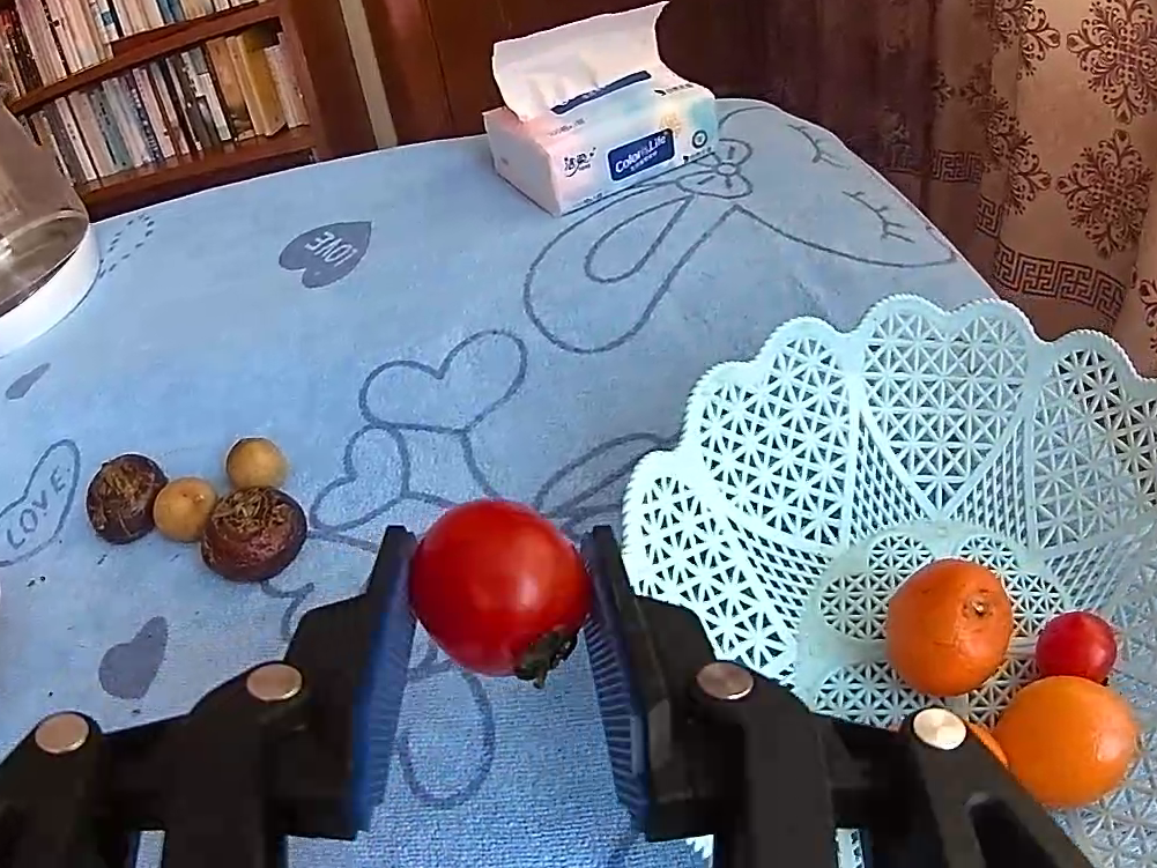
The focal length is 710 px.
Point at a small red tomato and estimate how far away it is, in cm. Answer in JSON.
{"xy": [497, 581], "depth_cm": 10.2}
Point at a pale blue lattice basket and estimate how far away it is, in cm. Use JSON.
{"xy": [837, 461], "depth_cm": 22.3}
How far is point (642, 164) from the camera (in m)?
0.418
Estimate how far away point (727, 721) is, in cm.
7.0
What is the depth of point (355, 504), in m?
0.272
